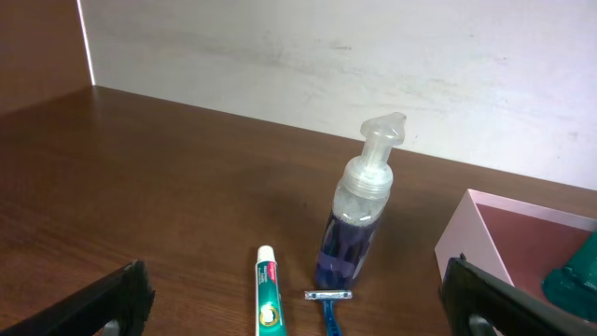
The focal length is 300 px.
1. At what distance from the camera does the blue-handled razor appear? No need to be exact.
11 in
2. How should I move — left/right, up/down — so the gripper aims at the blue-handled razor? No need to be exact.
1 in right; 6 in down
